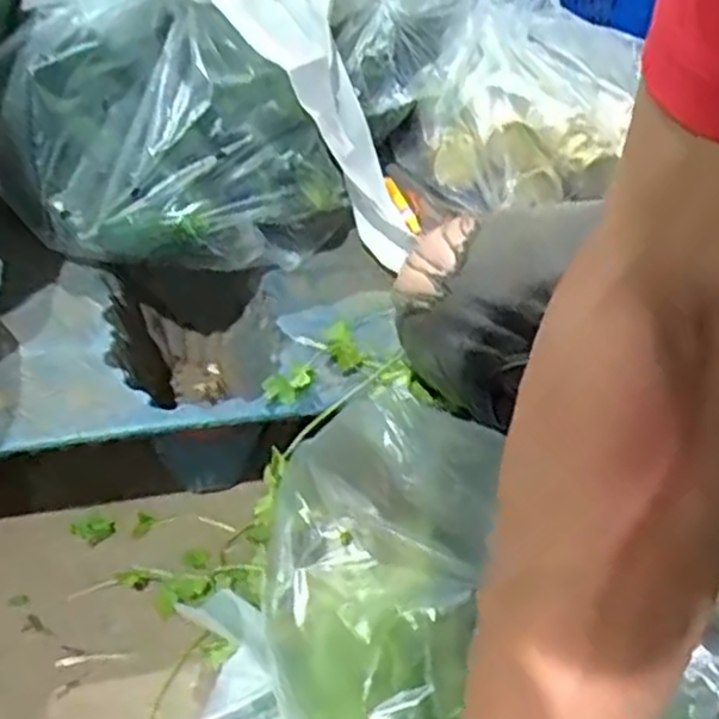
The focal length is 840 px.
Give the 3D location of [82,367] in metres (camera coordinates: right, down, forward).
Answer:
(-0.204, 0.006, 0.616)

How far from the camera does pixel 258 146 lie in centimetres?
66.8

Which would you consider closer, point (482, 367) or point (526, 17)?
point (482, 367)

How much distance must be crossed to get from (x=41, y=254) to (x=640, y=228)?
0.514 m

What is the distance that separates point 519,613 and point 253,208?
442mm

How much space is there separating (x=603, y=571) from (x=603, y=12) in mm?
1161

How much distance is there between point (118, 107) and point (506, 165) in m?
0.340

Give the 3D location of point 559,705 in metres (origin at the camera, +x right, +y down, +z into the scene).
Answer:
(0.070, 0.121, 0.293)

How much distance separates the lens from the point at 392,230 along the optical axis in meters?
0.773

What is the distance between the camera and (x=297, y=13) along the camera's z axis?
2.372 feet

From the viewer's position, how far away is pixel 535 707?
0.972 ft

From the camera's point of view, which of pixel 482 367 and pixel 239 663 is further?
pixel 239 663

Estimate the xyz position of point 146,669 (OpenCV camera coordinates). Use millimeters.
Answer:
(-153, 223, 595)

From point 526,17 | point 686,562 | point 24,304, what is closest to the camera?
point 686,562

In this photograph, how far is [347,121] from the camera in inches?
29.92

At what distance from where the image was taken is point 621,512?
0.295 meters

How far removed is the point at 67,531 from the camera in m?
0.668

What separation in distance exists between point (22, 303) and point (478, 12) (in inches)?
22.88

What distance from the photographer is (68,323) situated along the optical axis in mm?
650

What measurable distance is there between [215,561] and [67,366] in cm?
19.0

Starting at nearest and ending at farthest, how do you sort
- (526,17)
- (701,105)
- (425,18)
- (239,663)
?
(701,105) < (239,663) < (425,18) < (526,17)

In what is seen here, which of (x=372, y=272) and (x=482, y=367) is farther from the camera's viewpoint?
(x=372, y=272)

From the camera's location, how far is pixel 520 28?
0.938 m
